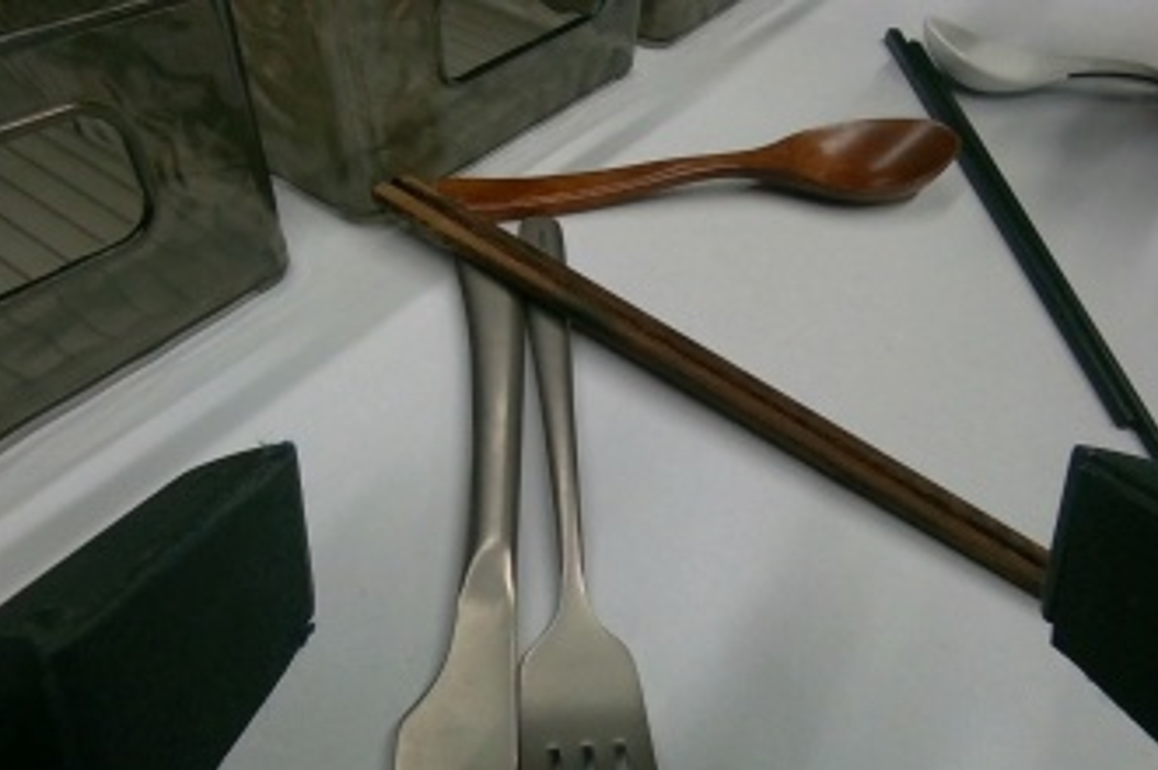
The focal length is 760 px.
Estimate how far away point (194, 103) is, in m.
0.16
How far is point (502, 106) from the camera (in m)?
0.25
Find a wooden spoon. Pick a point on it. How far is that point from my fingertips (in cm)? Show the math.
Where the fingertips would meet: at (673, 470), depth ≈ 11.4 cm
Wooden spoon: at (862, 162), depth ≈ 25.3 cm
Forward = object depth − fingertip depth = 25.3 − 11.4 = 13.9 cm
Right of the fingertips ≈ 7.5 cm
Down from the fingertips ≈ -9.3 cm
Total distance = √(forward² + right² + down²) = √(13.9² + 7.5² + (-9.3)²) = 18.3 cm
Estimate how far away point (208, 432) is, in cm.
17.4
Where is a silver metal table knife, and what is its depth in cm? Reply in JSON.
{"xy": [456, 733], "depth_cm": 13.4}
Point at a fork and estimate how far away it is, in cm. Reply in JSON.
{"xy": [579, 701], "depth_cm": 14.1}
